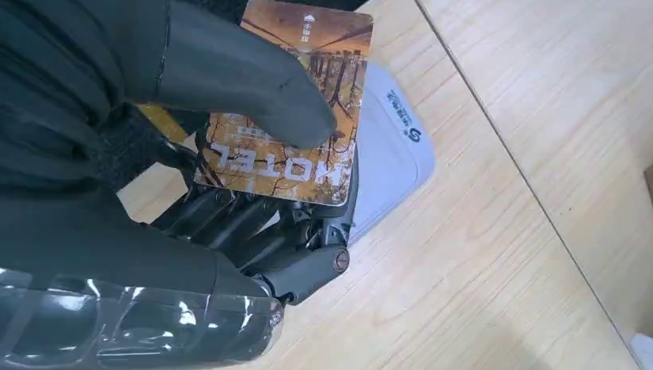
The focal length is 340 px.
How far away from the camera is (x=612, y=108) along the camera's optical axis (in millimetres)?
324

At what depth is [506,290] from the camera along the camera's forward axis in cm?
29.1

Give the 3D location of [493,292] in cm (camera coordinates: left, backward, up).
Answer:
(-14.0, -28.5, -9.0)

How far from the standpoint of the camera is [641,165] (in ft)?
1.141

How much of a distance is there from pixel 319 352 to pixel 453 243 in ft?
0.418

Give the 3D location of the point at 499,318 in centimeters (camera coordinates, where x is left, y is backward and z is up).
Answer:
(-14.7, -29.0, -11.3)

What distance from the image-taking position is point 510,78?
0.896ft

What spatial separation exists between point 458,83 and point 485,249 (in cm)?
13.4

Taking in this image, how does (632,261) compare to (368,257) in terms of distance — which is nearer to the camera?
(368,257)

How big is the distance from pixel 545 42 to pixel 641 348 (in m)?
0.338

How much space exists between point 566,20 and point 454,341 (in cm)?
28.7

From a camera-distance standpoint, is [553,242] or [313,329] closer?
[313,329]

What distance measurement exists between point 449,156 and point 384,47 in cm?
9.2

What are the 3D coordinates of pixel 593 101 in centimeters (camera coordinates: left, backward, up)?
(-24.6, -31.4, 7.7)

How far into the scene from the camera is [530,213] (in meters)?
0.294

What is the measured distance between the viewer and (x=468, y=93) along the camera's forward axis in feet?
0.845

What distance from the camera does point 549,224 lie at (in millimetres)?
305

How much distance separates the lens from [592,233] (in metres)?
0.328

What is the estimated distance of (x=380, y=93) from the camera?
19.9 centimetres

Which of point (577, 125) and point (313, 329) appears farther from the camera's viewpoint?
point (577, 125)

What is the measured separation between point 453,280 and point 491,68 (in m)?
0.168
